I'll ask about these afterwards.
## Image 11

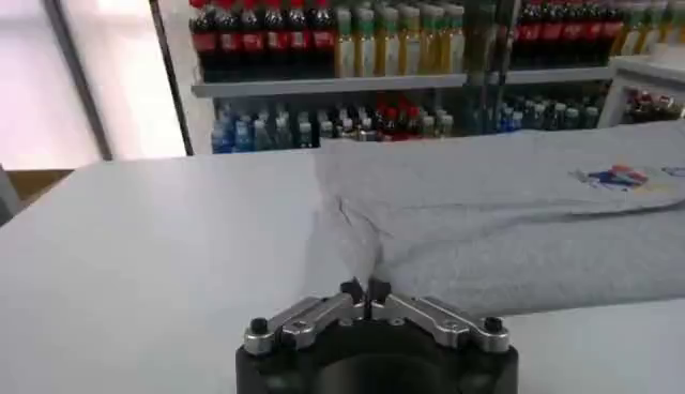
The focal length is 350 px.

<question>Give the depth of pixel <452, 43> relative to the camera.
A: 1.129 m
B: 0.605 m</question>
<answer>A</answer>
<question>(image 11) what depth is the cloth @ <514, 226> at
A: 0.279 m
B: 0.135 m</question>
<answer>A</answer>
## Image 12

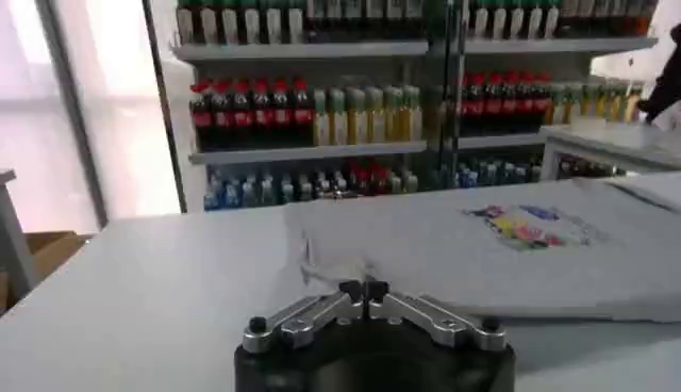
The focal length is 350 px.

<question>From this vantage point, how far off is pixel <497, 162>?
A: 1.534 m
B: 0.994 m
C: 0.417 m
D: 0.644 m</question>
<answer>A</answer>
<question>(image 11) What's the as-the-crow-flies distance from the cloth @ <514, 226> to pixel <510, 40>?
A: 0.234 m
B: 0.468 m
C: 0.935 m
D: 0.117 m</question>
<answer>C</answer>
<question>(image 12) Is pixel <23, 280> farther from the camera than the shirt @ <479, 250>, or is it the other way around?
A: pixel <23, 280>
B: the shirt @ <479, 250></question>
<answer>A</answer>
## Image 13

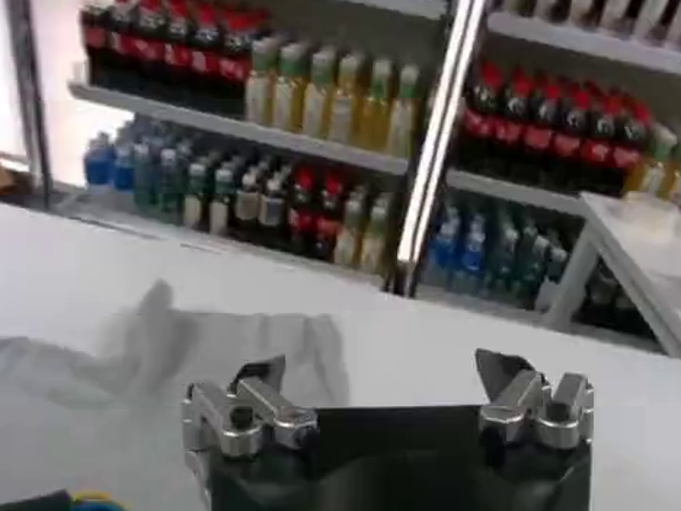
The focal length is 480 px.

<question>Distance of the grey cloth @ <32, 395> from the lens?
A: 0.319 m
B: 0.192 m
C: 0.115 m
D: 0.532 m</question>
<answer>A</answer>
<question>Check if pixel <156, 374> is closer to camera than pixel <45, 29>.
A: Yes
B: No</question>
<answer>A</answer>
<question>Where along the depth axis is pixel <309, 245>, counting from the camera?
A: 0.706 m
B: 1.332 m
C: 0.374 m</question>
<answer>B</answer>
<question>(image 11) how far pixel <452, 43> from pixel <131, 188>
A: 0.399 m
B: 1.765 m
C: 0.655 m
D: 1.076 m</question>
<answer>D</answer>
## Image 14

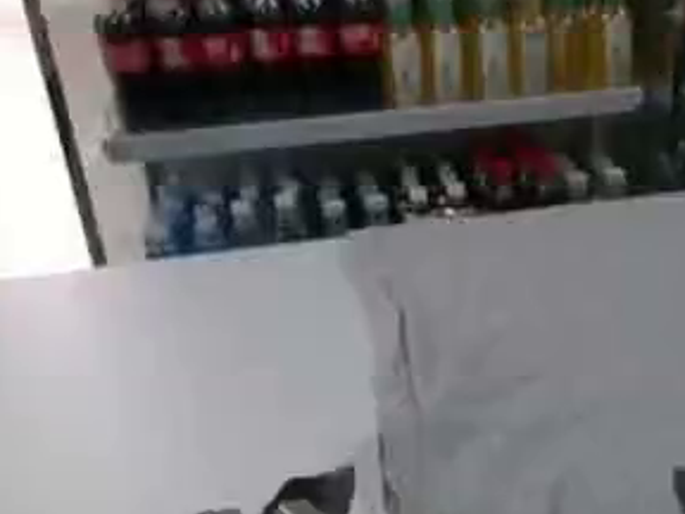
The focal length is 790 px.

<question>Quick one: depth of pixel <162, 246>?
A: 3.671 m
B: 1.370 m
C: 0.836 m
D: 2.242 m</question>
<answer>B</answer>
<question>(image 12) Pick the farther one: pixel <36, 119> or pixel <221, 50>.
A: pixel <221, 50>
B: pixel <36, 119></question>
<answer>B</answer>
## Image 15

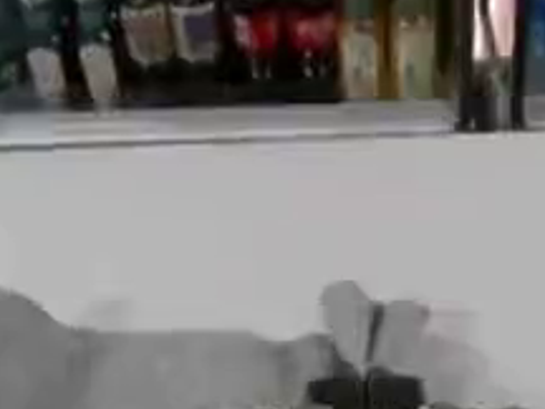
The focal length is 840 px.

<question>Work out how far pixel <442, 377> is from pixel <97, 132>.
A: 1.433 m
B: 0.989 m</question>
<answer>B</answer>
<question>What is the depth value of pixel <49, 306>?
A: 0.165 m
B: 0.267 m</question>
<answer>B</answer>
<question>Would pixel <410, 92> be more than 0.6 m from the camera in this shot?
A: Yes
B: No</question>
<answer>A</answer>
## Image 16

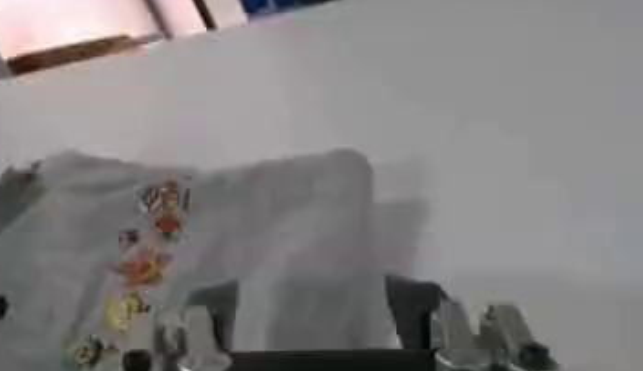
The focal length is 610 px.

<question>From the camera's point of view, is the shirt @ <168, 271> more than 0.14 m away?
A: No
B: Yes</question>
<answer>B</answer>
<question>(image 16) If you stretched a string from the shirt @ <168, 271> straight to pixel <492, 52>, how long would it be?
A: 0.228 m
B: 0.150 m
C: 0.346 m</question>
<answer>A</answer>
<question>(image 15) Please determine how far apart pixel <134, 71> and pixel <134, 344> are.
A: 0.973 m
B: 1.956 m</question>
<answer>A</answer>
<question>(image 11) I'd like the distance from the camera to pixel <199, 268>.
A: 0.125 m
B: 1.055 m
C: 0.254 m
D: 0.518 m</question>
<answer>C</answer>
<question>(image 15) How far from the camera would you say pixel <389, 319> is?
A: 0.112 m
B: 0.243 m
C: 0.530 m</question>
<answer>B</answer>
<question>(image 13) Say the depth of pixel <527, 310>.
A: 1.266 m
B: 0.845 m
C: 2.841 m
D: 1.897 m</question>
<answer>A</answer>
